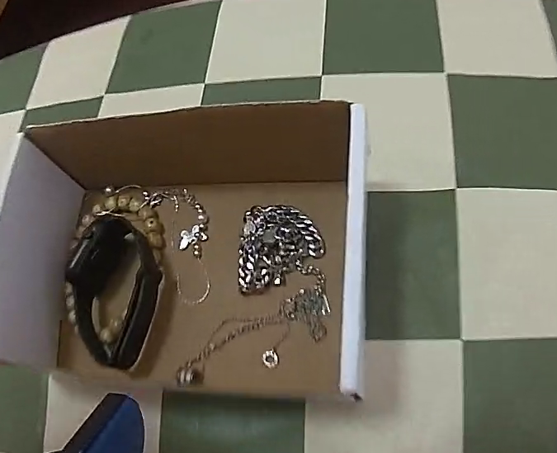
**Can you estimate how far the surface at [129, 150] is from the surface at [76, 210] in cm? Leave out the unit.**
6.3

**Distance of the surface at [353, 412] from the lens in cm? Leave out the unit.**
22.1

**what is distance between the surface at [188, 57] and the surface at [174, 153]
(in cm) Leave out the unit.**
10.3

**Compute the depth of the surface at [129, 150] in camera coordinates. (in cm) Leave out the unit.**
24.8

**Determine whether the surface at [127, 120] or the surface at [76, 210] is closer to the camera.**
surface at [127, 120]

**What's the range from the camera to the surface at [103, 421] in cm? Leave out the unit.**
9.6

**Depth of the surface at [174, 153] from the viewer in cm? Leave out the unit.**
24.9

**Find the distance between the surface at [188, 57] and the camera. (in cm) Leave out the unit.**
32.0

